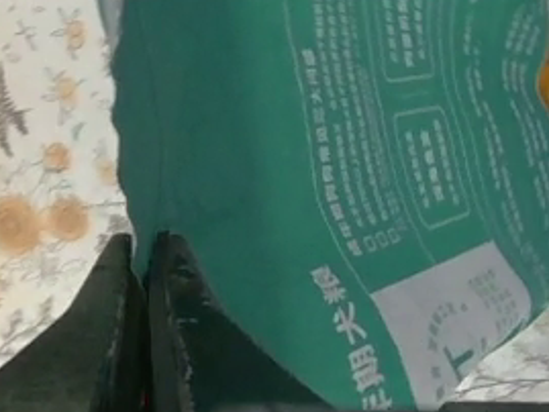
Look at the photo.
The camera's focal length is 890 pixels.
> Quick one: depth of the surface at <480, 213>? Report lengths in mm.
It's roughly 255 millimeters from the lens.
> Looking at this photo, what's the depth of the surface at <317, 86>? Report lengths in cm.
That's 19.6 centimeters.
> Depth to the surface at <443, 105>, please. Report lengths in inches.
It's 9.8 inches away.
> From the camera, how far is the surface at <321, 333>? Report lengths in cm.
The depth is 17.9 centimeters.
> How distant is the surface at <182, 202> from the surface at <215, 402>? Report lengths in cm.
I'd say 7.3 centimeters.
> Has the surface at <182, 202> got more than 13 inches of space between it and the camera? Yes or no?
No.
